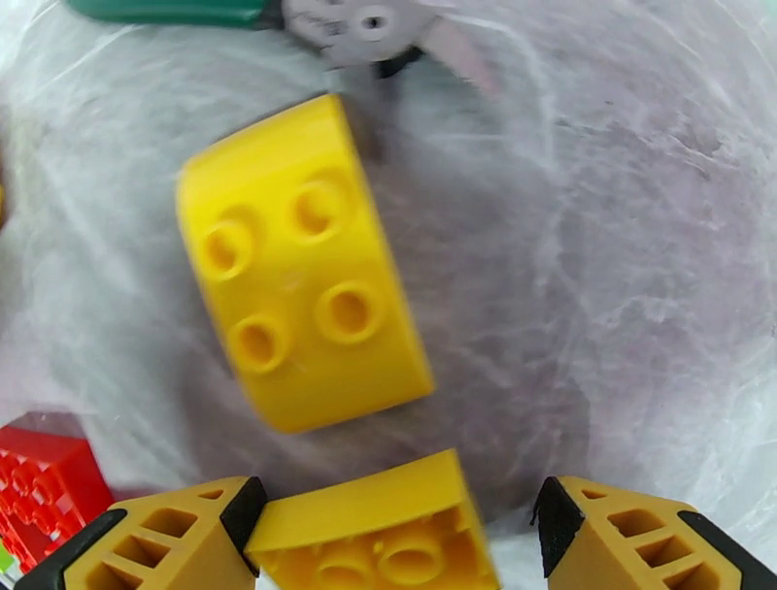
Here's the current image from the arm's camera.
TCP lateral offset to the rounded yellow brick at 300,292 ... left: 17 mm
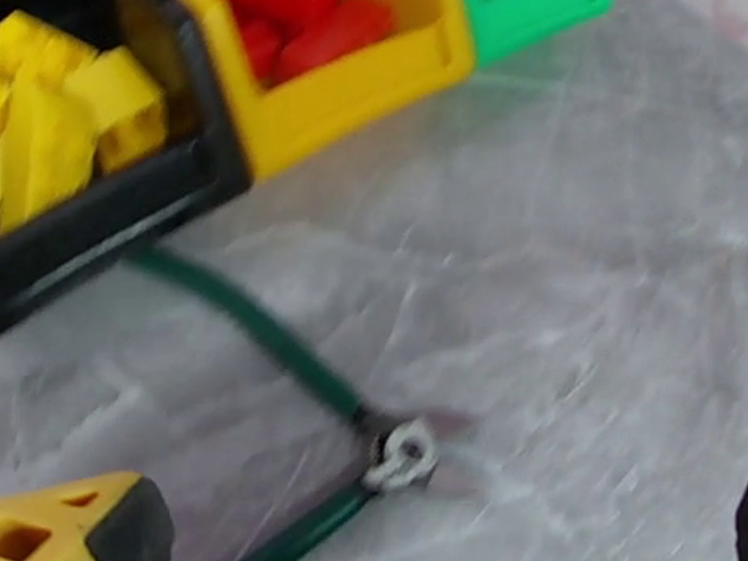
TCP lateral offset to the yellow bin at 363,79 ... left: 40 mm
